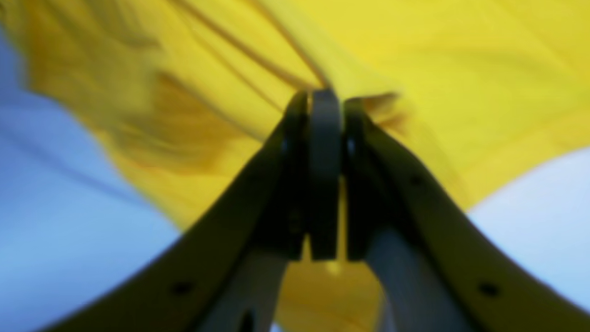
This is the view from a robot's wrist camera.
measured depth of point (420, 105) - 0.166 m.
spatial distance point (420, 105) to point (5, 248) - 0.262 m.
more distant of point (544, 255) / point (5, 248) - Point (5, 248).
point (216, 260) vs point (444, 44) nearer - Point (216, 260).
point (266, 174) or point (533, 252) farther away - Point (533, 252).
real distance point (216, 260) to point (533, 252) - 0.159 m.
